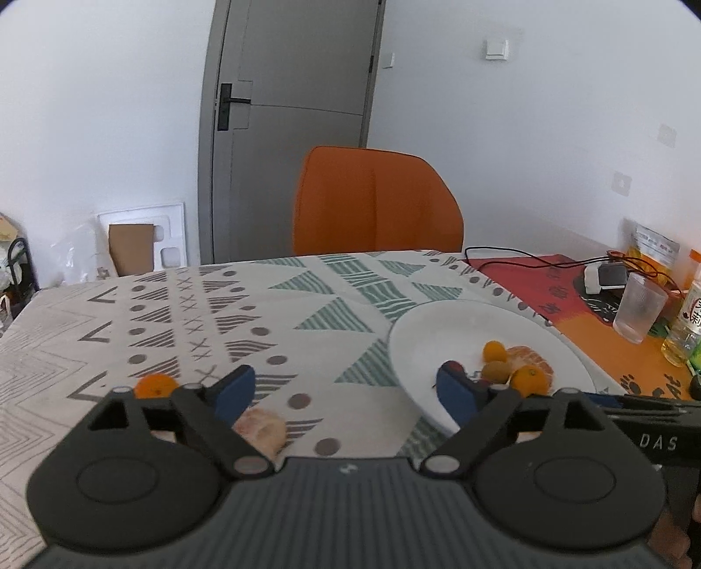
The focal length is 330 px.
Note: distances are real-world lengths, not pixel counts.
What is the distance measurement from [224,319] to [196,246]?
1385 mm

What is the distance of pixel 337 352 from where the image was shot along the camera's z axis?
11.74 inches

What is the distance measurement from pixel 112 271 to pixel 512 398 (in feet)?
5.274

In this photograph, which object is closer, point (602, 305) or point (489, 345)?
point (489, 345)

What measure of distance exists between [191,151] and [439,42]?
1213 millimetres

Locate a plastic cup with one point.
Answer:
(638,313)

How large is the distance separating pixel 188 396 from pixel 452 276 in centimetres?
45.9

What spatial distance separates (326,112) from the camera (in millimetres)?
1489

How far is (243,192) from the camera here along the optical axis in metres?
1.501

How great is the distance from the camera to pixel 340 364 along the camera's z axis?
0.931 ft

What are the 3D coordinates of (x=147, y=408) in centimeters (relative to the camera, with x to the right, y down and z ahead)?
(-5.9, 3.4, 7.9)

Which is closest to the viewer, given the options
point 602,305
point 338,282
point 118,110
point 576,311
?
point 338,282

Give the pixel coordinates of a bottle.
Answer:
[686, 333]

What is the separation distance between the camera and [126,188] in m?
1.225

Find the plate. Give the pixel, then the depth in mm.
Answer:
[438,333], 315 mm

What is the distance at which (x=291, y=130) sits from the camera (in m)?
1.460

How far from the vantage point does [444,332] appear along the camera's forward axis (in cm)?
31.9

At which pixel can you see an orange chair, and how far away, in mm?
[377, 201], 802 mm

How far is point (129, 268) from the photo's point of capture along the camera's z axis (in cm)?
132.4

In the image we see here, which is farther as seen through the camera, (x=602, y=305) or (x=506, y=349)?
(x=602, y=305)

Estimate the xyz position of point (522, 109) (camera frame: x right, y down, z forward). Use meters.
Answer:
(0.552, -0.584, 0.807)
